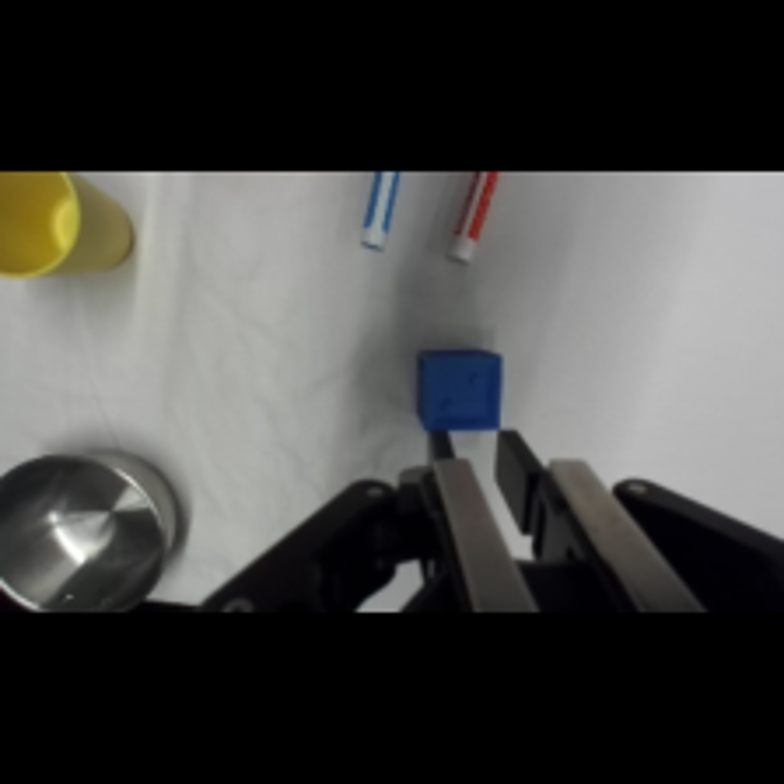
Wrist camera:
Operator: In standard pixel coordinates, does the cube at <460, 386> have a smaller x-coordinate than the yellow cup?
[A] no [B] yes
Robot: A
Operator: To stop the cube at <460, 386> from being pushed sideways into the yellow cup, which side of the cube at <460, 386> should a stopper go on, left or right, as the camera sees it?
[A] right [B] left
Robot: B
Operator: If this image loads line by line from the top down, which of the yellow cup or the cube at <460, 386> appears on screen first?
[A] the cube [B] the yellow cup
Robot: B
